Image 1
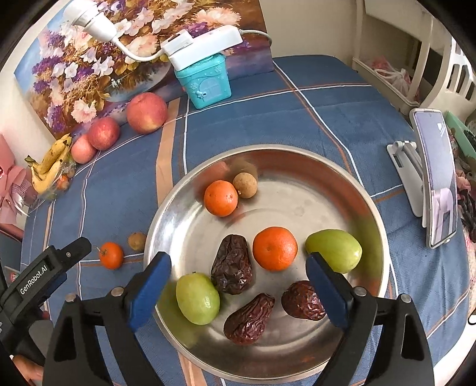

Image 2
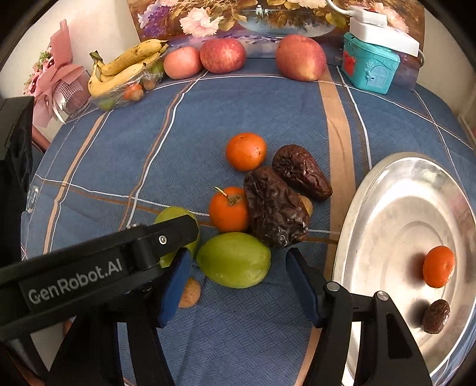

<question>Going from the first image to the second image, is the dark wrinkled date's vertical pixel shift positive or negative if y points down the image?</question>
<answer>negative</answer>
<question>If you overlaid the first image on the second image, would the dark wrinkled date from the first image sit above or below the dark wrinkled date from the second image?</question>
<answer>below</answer>
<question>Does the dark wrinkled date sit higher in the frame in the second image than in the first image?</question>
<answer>yes</answer>
